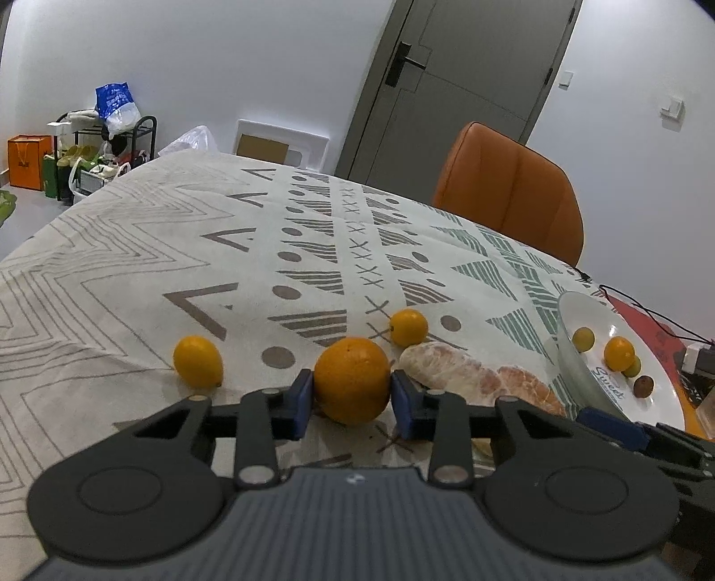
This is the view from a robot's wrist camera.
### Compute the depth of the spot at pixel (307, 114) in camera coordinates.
140.1 centimeters.

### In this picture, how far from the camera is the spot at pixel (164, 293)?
17.8 centimeters.

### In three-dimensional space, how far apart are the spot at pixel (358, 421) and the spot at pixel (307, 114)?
158.6 centimeters.

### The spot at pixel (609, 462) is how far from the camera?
5.1 centimeters.

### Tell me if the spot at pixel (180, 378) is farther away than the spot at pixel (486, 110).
No.

